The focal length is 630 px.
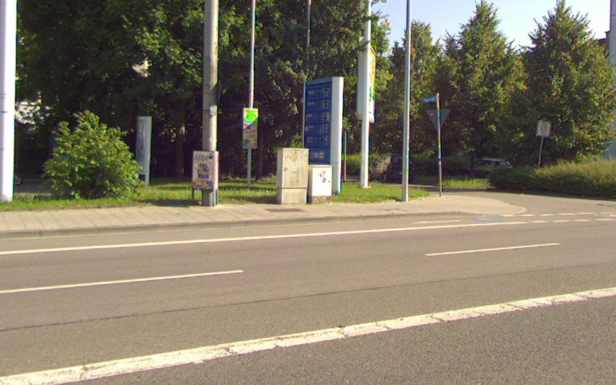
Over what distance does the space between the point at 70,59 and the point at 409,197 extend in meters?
14.4

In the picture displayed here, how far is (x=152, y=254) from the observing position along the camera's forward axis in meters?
9.14

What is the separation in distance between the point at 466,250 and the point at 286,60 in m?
12.8

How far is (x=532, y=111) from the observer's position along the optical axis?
2853 centimetres

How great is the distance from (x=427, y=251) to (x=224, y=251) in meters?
3.00

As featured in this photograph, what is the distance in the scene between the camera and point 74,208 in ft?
44.4

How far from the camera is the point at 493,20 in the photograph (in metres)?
38.6

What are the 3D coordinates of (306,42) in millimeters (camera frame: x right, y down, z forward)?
(-50, -4778, 20459)

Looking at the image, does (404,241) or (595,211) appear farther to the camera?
(595,211)

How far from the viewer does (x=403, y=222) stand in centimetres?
1338

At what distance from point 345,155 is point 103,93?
30.7m

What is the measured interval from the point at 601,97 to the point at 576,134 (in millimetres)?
2261

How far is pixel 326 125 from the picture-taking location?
732 inches

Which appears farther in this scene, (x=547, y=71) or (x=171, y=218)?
(x=547, y=71)

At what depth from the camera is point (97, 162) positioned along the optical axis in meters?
15.2

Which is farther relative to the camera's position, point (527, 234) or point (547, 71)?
point (547, 71)

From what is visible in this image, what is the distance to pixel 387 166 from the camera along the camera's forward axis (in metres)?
38.1

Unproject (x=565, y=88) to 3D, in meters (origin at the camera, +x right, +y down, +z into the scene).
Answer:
(11.99, -4.67, 28.82)

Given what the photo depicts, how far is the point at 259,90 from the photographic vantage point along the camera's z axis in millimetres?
24175

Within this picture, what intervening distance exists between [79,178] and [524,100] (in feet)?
71.0

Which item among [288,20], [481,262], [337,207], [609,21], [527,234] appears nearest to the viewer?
[481,262]

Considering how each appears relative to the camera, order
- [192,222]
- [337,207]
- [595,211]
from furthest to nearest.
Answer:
[595,211] → [337,207] → [192,222]

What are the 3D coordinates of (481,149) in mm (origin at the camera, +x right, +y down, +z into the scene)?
(11299, -2713, 40729)
